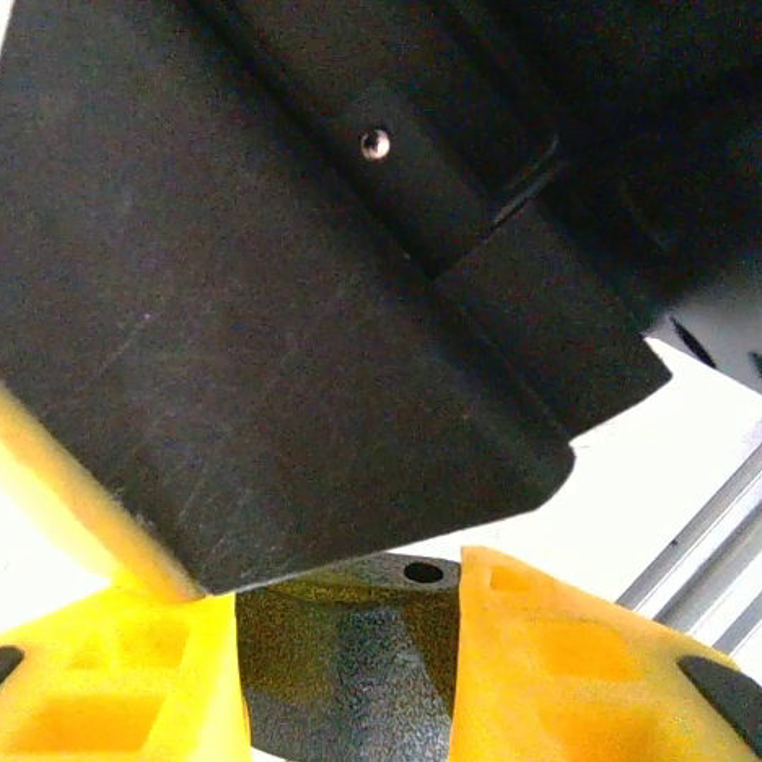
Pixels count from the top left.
Straight-line range from the fingertips to the lock @ <349, 699>: 1.8 centimetres.
